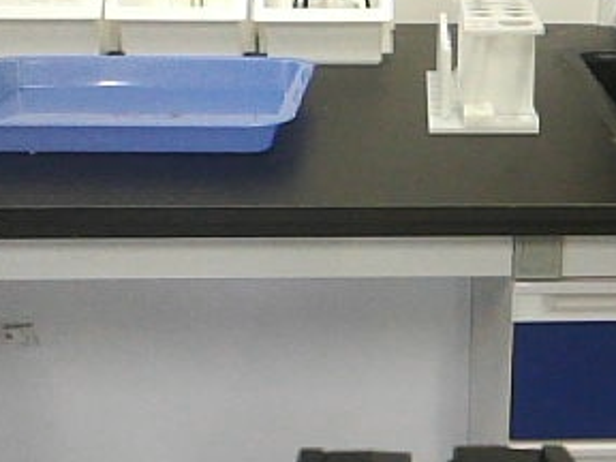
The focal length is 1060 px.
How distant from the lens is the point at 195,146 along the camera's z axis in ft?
2.90

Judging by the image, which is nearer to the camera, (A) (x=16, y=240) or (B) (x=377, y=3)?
(A) (x=16, y=240)

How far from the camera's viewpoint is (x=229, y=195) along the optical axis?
795 millimetres

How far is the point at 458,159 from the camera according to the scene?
0.86 metres

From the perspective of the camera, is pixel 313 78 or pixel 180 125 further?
pixel 313 78

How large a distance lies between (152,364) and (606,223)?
2.159 ft

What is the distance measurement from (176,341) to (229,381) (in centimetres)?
7.9

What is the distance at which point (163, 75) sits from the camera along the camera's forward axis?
3.608ft

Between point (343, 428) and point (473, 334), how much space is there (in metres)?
0.23

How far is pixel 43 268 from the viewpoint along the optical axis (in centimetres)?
81.5

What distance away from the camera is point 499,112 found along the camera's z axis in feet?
3.11

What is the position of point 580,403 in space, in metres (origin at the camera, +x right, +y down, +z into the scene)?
(0.218, 0.138, 0.823)

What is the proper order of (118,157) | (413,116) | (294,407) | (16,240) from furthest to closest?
(294,407) > (413,116) > (118,157) > (16,240)

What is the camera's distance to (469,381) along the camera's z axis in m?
1.21

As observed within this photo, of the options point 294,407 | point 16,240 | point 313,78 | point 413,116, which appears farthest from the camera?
point 294,407

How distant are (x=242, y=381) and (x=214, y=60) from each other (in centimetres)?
38.5

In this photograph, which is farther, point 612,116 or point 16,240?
point 612,116

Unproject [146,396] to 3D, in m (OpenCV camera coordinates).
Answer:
(-0.187, 0.195, 1.266)

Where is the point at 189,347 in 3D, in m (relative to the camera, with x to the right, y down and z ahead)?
(-0.135, 0.136, 1.240)

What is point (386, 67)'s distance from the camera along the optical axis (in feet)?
3.88

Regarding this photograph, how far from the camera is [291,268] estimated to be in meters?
0.80

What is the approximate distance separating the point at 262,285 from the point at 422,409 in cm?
24.4

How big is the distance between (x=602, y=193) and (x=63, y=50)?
703mm
